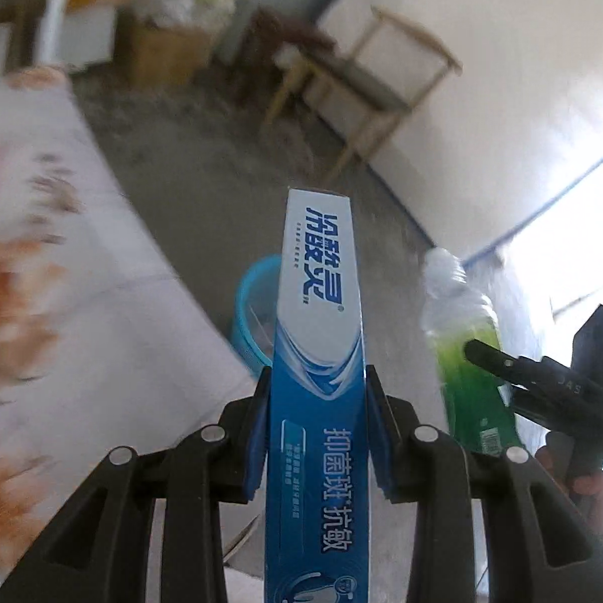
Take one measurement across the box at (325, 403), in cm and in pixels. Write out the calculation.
Physical size ≈ 3.2 cm
Edge pixels: (270, 403), (364, 403)
Apparent size = 364 - 270 = 94 px
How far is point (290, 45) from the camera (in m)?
0.879
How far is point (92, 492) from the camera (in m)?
0.049
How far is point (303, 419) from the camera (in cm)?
9.6
